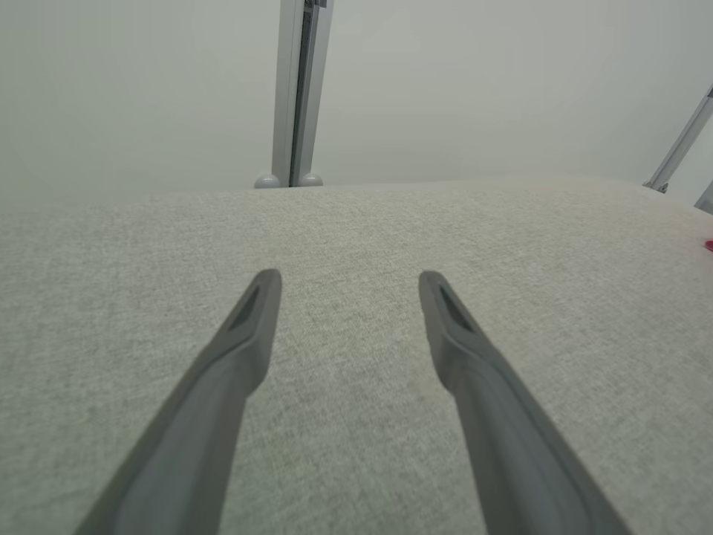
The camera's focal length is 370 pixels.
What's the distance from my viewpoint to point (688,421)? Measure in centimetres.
14.3
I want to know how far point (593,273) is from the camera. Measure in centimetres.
22.4
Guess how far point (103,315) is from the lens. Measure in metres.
0.145
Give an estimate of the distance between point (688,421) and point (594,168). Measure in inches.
35.9
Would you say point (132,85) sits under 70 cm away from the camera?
yes
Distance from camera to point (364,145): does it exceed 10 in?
yes
